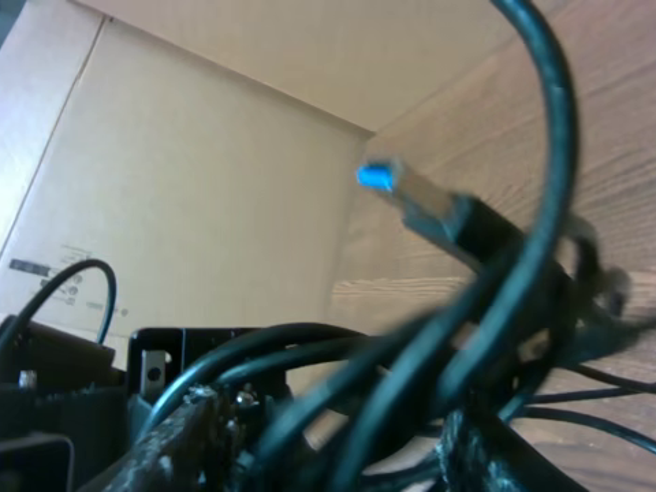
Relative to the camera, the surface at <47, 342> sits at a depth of 0.231 metres.
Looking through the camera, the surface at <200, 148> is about 1.033 metres away.
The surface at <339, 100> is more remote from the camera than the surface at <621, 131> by 0.556 metres.
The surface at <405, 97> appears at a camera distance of 0.908 metres.
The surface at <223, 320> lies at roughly 1.006 metres from the camera.
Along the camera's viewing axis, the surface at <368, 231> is 0.973 metres out.
